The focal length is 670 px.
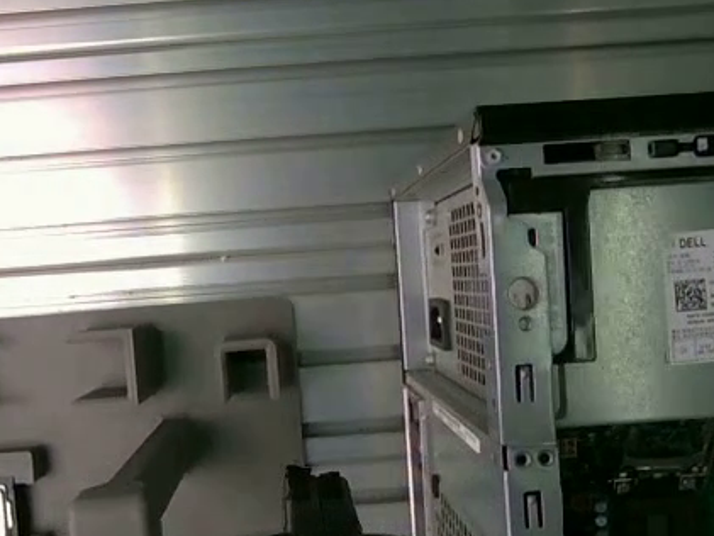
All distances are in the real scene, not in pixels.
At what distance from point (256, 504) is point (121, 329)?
0.12 meters

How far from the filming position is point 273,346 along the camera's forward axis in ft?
1.06

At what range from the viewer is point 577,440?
0.36 meters

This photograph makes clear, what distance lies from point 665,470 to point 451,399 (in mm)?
160

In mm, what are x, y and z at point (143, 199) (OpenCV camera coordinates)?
(-118, -38, 362)

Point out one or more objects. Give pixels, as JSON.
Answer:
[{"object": "grey fixture", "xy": [175, 448]}]

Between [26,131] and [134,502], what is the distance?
23.4 centimetres

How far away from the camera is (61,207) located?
35.8 cm

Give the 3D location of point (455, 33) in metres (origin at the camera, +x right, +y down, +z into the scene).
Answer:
(0.053, -0.129, 0.379)

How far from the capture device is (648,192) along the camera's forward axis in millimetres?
224

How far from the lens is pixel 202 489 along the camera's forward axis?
0.36 meters

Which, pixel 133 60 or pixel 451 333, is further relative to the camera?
pixel 133 60

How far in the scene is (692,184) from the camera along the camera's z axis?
22.5cm

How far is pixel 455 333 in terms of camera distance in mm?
314

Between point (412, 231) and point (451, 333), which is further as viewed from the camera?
point (412, 231)

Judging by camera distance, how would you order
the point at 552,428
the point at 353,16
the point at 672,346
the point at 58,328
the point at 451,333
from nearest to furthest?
the point at 552,428 → the point at 672,346 → the point at 451,333 → the point at 58,328 → the point at 353,16

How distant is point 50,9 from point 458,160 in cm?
25.9

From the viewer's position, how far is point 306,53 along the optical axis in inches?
14.63
